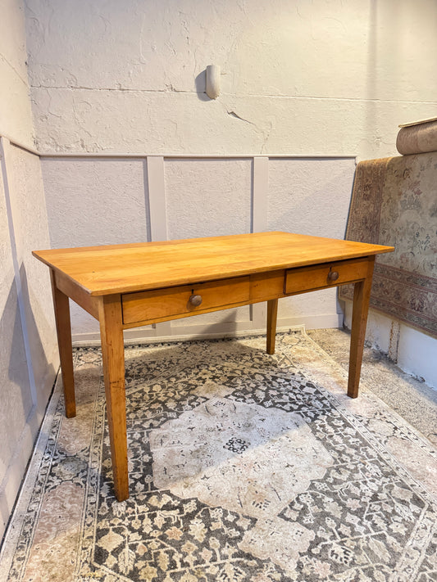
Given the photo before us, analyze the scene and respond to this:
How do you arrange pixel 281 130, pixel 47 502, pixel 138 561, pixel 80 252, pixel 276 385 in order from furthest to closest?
pixel 281 130 → pixel 276 385 → pixel 80 252 → pixel 47 502 → pixel 138 561

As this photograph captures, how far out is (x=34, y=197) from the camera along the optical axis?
2.17m

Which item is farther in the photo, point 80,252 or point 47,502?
point 80,252

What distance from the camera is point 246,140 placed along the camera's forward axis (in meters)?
2.61

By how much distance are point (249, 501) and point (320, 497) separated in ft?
0.84

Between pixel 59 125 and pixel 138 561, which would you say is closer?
pixel 138 561

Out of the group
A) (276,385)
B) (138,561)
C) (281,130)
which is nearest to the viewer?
(138,561)

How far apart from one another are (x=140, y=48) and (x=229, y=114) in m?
0.66

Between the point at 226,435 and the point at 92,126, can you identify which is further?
the point at 92,126

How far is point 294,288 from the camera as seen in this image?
1630mm

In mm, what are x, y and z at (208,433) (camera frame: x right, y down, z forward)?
(-45, 649, 1743)

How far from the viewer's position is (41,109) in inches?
90.1

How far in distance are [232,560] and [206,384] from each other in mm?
1079

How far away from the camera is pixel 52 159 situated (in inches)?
93.7

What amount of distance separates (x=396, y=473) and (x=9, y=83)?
2.42m

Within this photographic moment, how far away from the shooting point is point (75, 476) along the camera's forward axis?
148 cm

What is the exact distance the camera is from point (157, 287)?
122 centimetres

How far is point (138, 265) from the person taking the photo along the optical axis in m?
1.44

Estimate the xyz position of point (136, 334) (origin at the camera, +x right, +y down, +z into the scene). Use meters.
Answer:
(-0.59, 0.31, 2.74)

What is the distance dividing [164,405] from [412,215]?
1.80m

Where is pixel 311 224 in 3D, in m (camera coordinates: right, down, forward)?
(0.70, -0.50, 2.87)

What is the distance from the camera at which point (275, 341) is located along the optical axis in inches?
102

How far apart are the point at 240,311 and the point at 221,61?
169 cm
